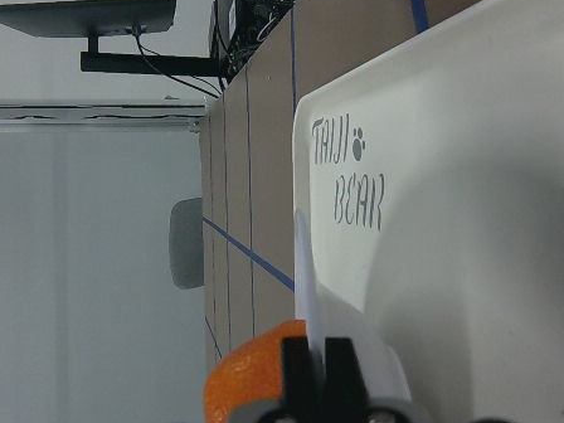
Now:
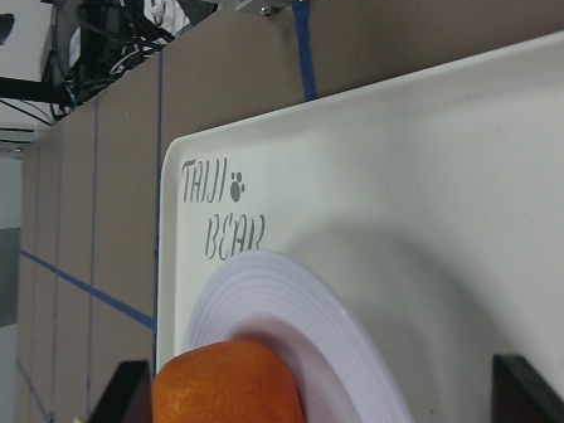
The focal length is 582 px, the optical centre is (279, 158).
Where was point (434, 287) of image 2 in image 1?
[563, 253]
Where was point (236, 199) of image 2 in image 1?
[358, 158]
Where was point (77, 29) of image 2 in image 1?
[233, 2]
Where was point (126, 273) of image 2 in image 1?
[275, 238]
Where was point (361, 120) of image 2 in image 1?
[474, 50]
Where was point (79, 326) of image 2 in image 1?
[244, 288]
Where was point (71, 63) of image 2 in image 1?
[230, 36]
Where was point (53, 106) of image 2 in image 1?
[221, 80]
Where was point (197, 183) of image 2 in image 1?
[325, 143]
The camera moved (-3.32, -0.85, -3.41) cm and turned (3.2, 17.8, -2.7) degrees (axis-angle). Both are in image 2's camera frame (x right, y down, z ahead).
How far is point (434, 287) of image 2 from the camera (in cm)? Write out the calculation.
Match in image 1: (563, 253)
Lens distortion: small
With the camera's turn undone = (563, 253) rotated by (-3.2, -17.8, 2.7) degrees = (360, 285)
Disparity in x = 360 - 434 = -74 px
Pixels from centre = 360 - 279 = 81 px
Depth = (focal length * move right - pixels from centre * move ahead) / disparity = (582 * (-3.32) - 81 * (-3.41)) / (-74) = (-1932.24 - (-276.21)) / (-74) = -1656.03 / (-74) = 22.4 cm
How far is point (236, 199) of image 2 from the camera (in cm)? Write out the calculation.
Match in image 1: (358, 158)
Lens distortion: small
With the camera's turn undone = (358, 158) rotated by (-3.2, -17.8, 2.7) degrees = (175, 190)
Disparity in x = 175 - 236 = -61 px
Pixels from centre = 175 - 279 = -104 px
Depth = (focal length * move right - pixels from centre * move ahead) / disparity = (582 * (-3.32) - (-104) * (-3.41)) / (-61) = (-1932.24 - 354.64) / (-61) = -2286.88 / (-61) = 37.5 cm
